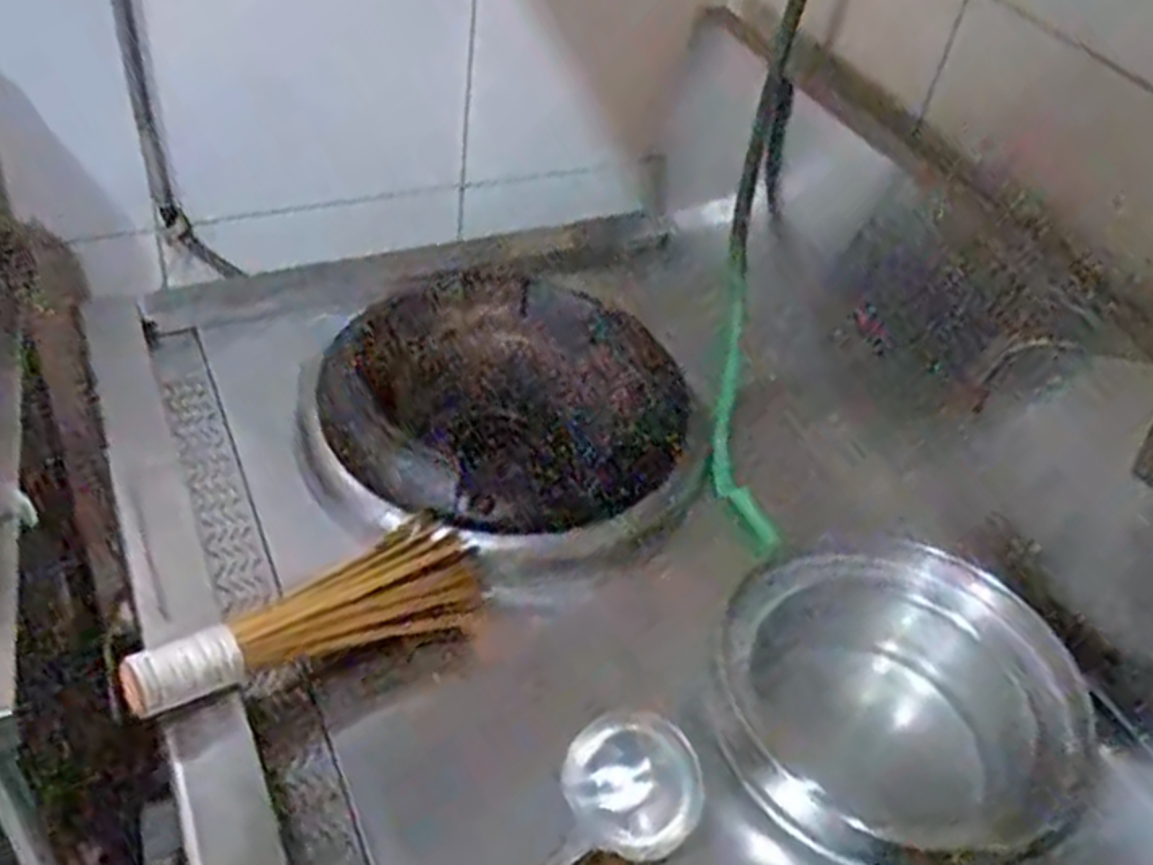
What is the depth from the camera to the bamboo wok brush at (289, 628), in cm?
90.3
